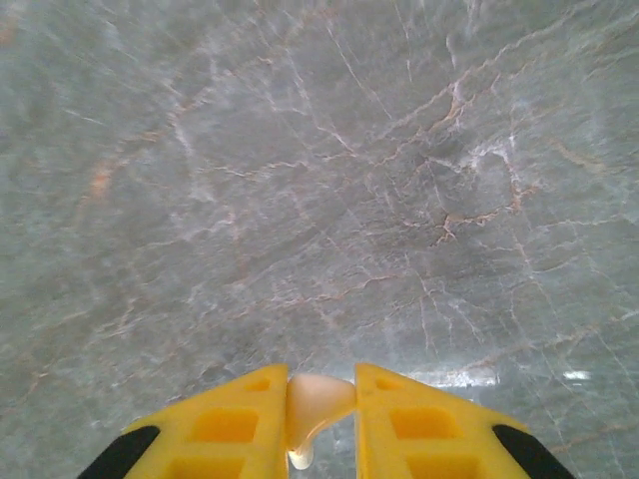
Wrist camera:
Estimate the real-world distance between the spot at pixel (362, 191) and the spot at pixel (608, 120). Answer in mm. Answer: Approx. 103 millimeters.
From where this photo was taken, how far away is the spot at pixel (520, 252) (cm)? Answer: Approx. 17 centimeters.
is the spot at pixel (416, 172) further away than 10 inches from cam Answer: No.
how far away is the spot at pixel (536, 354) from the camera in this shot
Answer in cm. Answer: Approx. 18 centimeters.
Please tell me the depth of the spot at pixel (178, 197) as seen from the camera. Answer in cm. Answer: Approx. 21 centimeters.
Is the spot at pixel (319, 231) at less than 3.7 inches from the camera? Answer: No.
